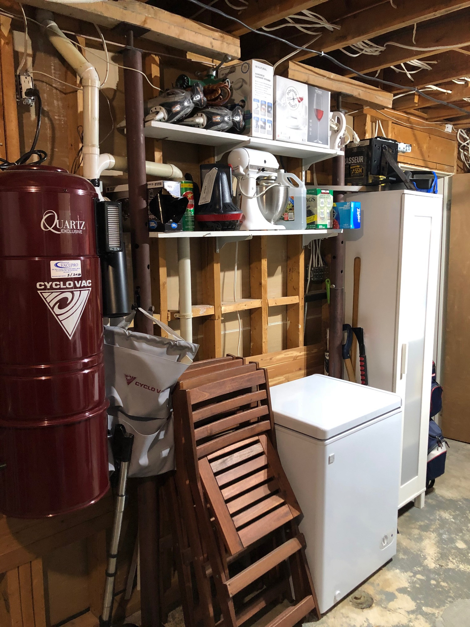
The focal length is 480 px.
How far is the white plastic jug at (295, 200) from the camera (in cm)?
240.4
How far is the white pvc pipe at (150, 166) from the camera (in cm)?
187.5
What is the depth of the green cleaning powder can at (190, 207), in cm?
191.3
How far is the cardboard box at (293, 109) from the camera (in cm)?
223.0
